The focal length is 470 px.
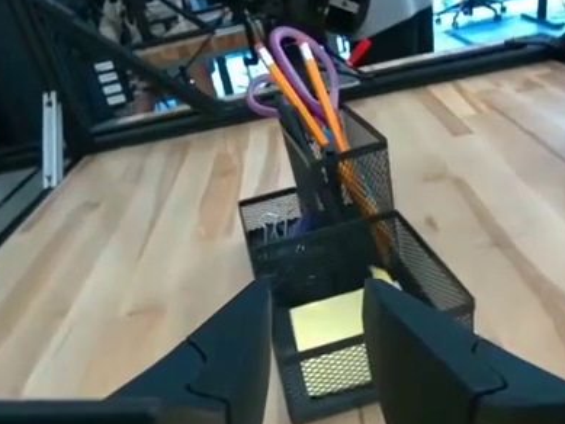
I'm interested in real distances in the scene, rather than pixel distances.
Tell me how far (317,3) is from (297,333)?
14.41 inches

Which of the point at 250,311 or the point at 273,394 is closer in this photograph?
the point at 250,311

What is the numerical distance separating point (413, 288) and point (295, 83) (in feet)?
0.599

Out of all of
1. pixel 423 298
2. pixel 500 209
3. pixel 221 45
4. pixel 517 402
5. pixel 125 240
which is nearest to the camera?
pixel 517 402

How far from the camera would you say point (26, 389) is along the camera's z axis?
31.1 centimetres

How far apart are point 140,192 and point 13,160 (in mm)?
337

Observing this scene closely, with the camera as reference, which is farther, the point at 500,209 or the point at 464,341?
the point at 500,209

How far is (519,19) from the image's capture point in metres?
4.212

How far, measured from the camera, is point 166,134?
744 millimetres

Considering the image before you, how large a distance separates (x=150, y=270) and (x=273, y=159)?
0.227 m

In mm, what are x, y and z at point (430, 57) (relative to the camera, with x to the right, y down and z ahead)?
(237, -248, 761)

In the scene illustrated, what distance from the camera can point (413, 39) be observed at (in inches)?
64.28

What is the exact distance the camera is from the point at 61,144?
2.315ft

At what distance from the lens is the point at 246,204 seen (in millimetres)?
411

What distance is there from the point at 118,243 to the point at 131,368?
0.188 m

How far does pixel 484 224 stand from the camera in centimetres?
37.5

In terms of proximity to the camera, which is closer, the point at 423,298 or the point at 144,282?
the point at 423,298

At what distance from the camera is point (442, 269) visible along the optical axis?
0.267 metres

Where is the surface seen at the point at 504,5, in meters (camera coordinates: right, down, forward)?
(2.055, -1.912, 4.386)

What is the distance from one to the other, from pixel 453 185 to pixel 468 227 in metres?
0.072

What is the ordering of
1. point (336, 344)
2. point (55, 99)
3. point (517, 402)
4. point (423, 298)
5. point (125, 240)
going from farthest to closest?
point (55, 99), point (125, 240), point (423, 298), point (336, 344), point (517, 402)

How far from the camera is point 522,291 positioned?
1.006 ft

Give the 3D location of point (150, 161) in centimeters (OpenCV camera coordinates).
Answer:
(-18.5, -7.0, 66.1)
